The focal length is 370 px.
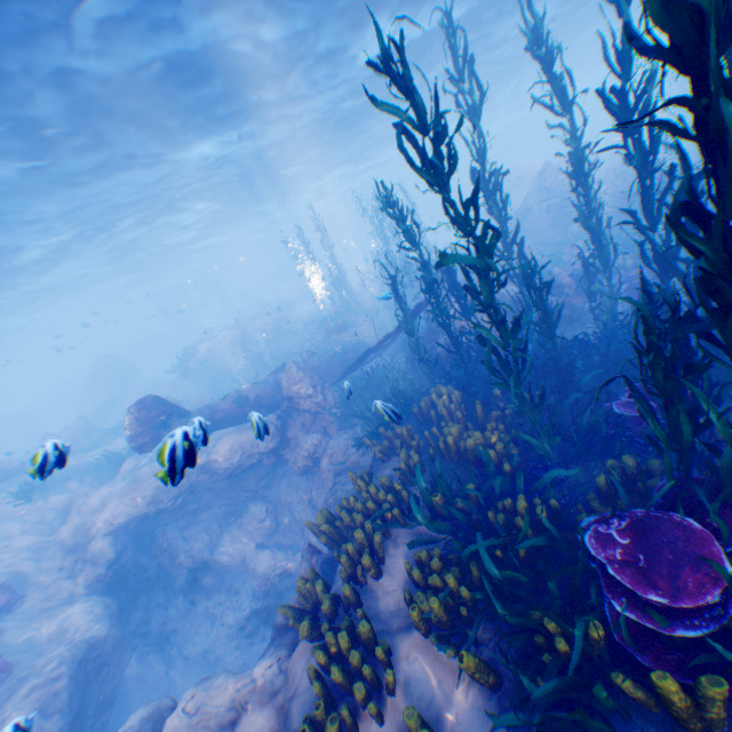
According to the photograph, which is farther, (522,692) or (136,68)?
(136,68)

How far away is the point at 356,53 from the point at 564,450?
19426 millimetres

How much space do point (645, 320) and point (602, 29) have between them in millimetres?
44503

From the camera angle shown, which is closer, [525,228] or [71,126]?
[71,126]

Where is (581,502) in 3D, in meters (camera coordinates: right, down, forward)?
(3.12, 1.98, 5.30)

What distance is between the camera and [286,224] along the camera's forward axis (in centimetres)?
5897

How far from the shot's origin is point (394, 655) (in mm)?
4477

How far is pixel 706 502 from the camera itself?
343cm

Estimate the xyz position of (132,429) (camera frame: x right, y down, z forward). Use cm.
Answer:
(-757, 205, 1184)

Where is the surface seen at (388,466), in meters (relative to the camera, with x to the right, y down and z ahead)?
(0.48, 2.14, 7.82)

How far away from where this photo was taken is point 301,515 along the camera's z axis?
12.4m

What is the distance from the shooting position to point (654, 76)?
5395 millimetres

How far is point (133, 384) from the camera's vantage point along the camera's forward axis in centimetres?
3481

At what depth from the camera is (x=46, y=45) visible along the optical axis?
9422mm

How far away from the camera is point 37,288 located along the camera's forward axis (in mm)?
30141

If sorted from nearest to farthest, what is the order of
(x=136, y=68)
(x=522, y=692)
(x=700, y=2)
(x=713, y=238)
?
(x=700, y=2) → (x=713, y=238) → (x=522, y=692) → (x=136, y=68)

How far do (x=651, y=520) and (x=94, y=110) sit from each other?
18275 mm

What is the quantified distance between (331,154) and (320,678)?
3489cm

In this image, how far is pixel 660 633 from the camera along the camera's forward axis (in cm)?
313

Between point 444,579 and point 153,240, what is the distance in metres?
36.5

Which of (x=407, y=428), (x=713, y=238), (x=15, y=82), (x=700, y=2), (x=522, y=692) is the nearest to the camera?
(x=700, y=2)

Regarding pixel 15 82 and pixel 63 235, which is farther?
pixel 63 235

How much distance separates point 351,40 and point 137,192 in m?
14.0
